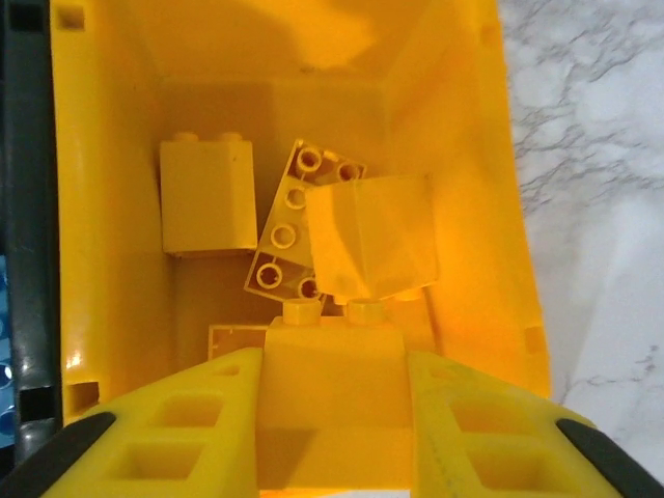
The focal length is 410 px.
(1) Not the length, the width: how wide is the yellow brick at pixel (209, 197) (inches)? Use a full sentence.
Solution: Measured across, the yellow brick at pixel (209, 197) comes to 1.2 in.
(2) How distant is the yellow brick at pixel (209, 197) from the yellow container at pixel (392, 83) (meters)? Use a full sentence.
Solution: Going straight from the yellow container at pixel (392, 83) to the yellow brick at pixel (209, 197) covers 0.094 m.
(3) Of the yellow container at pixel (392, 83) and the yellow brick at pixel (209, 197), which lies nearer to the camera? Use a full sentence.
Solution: For the yellow container at pixel (392, 83) versus the yellow brick at pixel (209, 197), closer to the camera is the yellow brick.
